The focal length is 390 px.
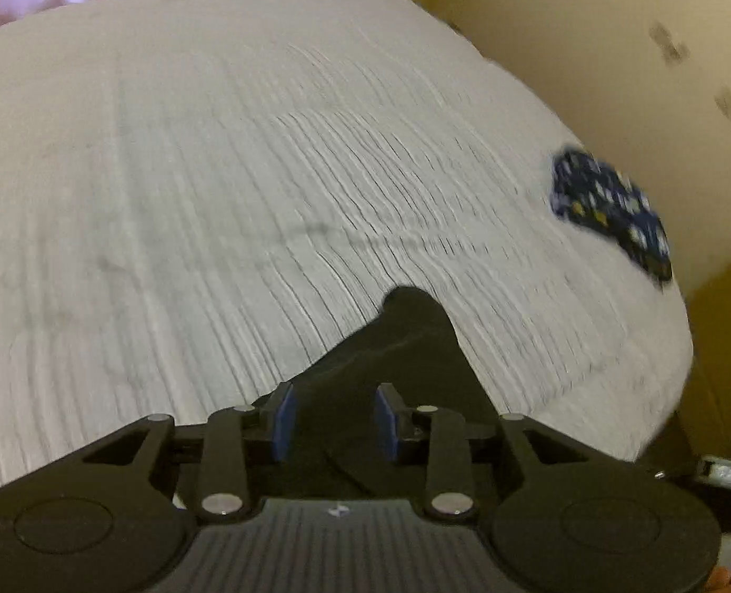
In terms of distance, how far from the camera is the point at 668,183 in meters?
1.14

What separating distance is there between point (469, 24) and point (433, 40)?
0.81 m

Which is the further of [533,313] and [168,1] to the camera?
[168,1]

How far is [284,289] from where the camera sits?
0.39 m

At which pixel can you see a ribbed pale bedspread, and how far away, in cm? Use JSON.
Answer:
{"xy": [240, 171], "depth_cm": 44.6}

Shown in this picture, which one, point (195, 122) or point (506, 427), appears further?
point (195, 122)

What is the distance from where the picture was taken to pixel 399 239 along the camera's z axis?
46.9 cm

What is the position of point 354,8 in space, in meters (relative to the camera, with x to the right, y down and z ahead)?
(-0.015, -0.759, 0.838)

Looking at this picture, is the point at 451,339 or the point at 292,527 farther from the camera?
the point at 451,339

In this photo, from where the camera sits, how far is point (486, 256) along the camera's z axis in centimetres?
50.3

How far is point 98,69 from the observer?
1.546 feet

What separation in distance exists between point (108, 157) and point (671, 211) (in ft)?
5.63

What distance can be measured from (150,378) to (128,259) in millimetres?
129

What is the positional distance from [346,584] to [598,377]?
52.8 cm

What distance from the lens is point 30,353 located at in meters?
0.26

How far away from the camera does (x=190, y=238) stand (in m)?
0.38

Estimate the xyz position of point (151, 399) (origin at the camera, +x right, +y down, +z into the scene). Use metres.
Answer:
(-0.179, 0.087, 0.289)

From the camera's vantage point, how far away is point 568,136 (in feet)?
2.69
